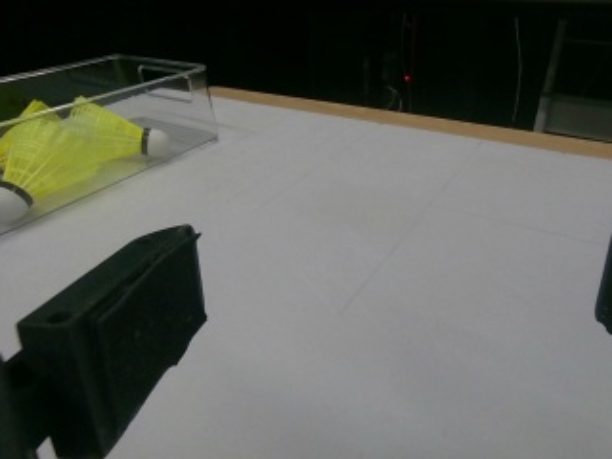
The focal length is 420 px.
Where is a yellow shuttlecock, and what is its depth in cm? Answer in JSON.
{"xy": [50, 165], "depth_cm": 31.6}
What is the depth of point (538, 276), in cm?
25.2
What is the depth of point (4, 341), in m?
0.216
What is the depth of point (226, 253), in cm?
27.7
